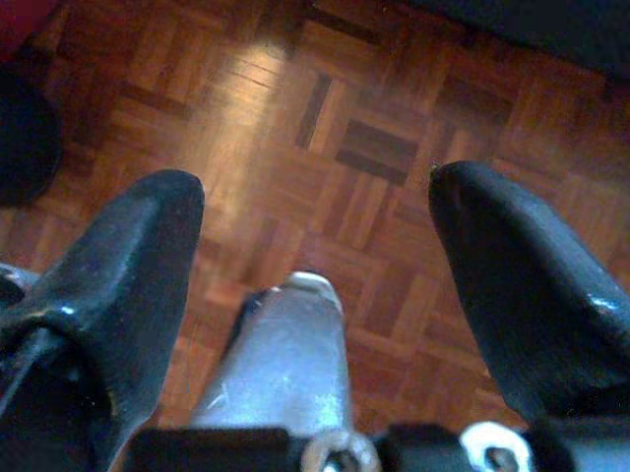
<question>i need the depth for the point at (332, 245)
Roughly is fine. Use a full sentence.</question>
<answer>The scene depth at the point at (332, 245) is 698 millimeters.</answer>
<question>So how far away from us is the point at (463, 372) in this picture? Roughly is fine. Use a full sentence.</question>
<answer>The photo places the point at (463, 372) at a depth of 697 millimeters.</answer>
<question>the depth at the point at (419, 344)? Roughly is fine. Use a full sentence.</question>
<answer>In camera coordinates, the point at (419, 344) has a depth of 698 millimeters.</answer>
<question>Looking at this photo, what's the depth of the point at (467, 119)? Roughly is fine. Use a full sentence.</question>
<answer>The distance between the lens and the point at (467, 119) is 687 millimeters.</answer>
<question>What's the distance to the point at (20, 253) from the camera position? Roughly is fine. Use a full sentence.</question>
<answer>The camera's distance to the point at (20, 253) comes out to 713 millimeters.</answer>
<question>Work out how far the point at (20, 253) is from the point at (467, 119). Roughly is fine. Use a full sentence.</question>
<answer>The distance from the point at (20, 253) to the point at (467, 119) is 818 millimeters.</answer>
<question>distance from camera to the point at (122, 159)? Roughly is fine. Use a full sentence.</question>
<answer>The distance from the camera to the point at (122, 159) is 698 millimeters.</answer>
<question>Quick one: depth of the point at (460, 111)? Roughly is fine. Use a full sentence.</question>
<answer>The point at (460, 111) appears at a camera distance of 686 millimeters.</answer>
